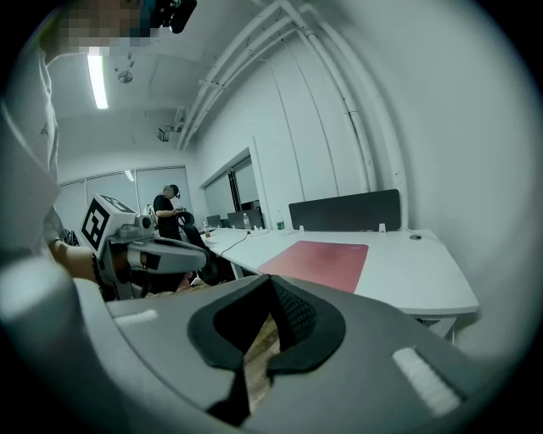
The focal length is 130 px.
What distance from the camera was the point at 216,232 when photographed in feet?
6.04

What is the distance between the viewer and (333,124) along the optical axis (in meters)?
0.79

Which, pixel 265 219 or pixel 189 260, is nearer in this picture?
pixel 189 260

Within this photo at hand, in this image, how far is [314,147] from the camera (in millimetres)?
947

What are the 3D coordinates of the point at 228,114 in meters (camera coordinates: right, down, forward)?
(-0.653, -1.505, 1.604)

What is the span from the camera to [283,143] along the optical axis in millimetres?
1126

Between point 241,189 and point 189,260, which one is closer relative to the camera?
point 189,260

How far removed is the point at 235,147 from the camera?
1.62m

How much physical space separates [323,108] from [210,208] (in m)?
2.84

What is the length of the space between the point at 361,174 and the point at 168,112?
3.73 m

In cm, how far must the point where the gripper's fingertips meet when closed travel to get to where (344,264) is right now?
51.2

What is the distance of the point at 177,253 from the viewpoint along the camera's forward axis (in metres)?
0.13

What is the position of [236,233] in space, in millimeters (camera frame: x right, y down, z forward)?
(-431, 246, 1516)

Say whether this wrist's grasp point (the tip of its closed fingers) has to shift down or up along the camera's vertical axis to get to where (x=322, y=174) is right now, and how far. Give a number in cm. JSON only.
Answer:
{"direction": "up", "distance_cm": 36.3}

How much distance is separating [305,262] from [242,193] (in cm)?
166.0

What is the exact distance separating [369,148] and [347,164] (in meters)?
0.19

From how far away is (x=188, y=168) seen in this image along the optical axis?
2697 millimetres

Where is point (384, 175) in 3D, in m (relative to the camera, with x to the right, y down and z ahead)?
(0.731, -0.248, 0.655)

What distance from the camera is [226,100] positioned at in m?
1.59

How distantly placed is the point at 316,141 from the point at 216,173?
6.002ft

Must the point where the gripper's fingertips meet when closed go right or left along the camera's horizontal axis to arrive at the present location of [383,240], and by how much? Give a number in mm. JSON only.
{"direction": "right", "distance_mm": 607}

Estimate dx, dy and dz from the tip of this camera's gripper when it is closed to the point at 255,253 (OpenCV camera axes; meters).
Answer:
(-0.098, 0.207, 0.706)

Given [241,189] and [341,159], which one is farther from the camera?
[241,189]

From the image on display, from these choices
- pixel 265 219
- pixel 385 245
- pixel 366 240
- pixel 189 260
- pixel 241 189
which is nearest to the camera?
pixel 189 260

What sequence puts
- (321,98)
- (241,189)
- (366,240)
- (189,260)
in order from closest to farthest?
(189,260), (366,240), (321,98), (241,189)

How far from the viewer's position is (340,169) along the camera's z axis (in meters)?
0.85

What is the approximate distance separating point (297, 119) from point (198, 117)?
187.9cm
